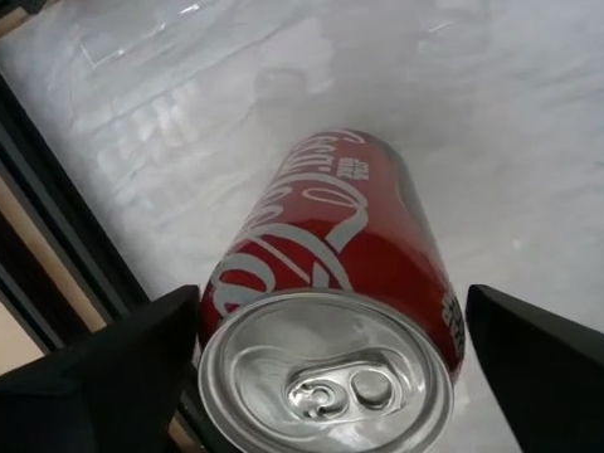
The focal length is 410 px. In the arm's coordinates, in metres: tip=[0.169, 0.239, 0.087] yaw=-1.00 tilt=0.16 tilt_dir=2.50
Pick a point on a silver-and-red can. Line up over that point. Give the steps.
Silver-and-red can: at (331, 329)
Spot straight below the gripper: (329, 301)
Error right in the image ≈ 0.001 m
Error up in the image ≈ 0.011 m (as if seen from straight overhead; perspective puts the point's pixel below the landing spot)
Image right, in the arm's axes = (cos(yaw), sin(yaw)) = (cos(-1.00), sin(-1.00)) = (0.540, -0.841)
Image up, in the arm's axes = (-sin(yaw), cos(yaw)) = (0.841, 0.540)
Move = error right × image right + error up × image up = 0.001 × (0.540, -0.841) + 0.011 × (0.841, 0.540) = (0.010, 0.005) m
Goal = tip + move = (0.169, 0.239) + (0.010, 0.005) = (0.179, 0.244) m
Distance to move = √(0.010² + 0.005²) = 0.011 m
Lined up to begin with (within 0.02 m)? 0.011 < 0.02, so yes
